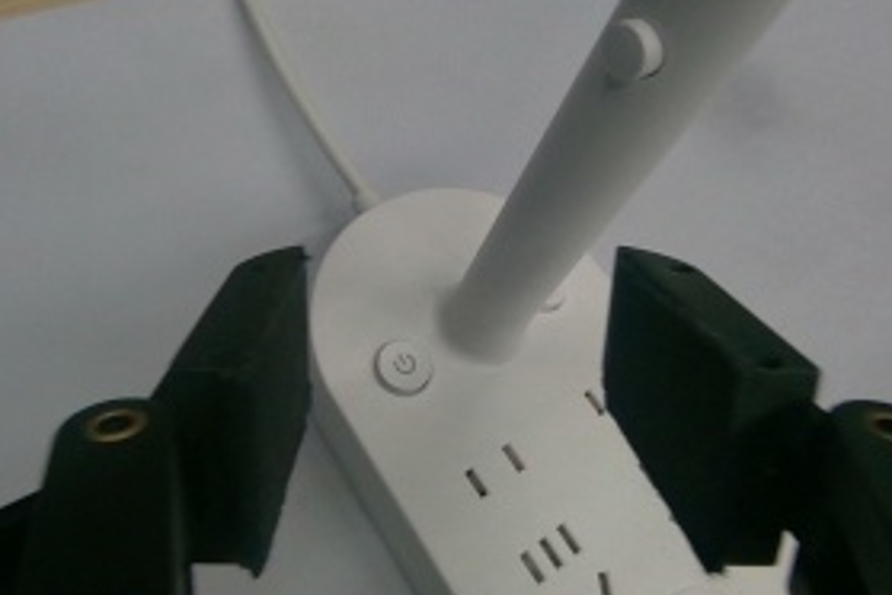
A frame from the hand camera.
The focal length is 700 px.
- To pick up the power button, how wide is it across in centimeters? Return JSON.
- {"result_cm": 1.6}
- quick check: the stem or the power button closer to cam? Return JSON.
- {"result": "stem"}
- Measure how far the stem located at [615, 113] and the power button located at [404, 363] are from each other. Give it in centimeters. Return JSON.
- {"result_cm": 9.7}
